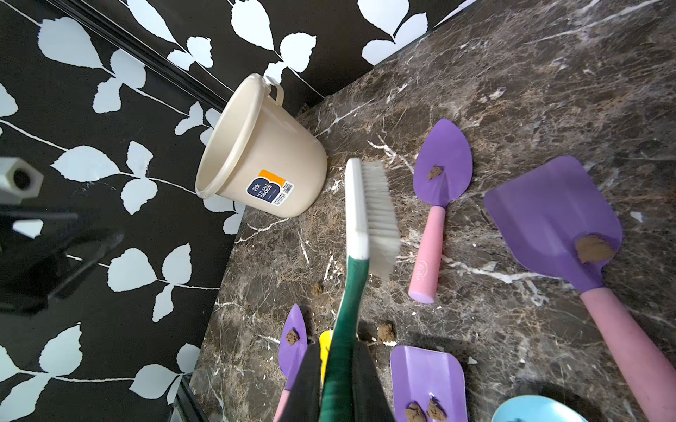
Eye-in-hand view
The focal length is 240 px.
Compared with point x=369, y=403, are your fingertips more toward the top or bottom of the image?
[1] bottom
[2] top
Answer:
2
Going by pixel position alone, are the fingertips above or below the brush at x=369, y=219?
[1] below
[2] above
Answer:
1
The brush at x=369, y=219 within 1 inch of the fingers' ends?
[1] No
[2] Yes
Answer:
1
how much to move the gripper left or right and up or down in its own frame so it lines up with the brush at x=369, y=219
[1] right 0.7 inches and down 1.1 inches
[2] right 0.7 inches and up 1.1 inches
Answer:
2
